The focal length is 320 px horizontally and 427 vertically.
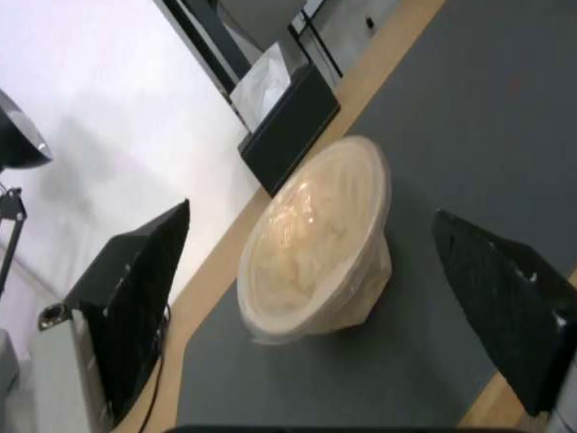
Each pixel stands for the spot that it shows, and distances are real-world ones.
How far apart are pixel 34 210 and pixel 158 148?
29.3 centimetres

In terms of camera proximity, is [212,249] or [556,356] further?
[212,249]

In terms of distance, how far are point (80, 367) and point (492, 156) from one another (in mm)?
284

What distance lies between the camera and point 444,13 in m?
0.494

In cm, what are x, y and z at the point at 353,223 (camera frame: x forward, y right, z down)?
(27.1, 5.6, 0.4)

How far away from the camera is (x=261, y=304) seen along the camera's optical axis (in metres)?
0.249

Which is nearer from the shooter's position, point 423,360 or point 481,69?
point 423,360

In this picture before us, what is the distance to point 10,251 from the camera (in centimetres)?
54.4

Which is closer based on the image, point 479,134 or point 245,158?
point 479,134

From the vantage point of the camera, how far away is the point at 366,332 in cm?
24.9

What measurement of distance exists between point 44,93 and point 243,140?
429mm

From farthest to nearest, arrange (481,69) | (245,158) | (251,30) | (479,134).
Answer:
1. (251,30)
2. (245,158)
3. (481,69)
4. (479,134)

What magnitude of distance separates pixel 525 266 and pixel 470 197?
0.587ft

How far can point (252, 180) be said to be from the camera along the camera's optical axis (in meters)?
0.782

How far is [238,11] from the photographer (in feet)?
6.124

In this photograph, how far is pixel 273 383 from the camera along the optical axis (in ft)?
0.978

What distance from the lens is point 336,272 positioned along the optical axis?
0.191 metres

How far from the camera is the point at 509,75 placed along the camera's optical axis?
29.0 cm

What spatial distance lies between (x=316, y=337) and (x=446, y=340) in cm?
12.1

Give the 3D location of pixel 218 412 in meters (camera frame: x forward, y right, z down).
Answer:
(0.339, -0.076, 0.160)

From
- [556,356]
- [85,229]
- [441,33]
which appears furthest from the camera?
[85,229]

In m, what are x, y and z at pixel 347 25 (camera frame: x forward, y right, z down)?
(2.901, 0.535, -1.310)

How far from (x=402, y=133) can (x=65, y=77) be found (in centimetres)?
69.1
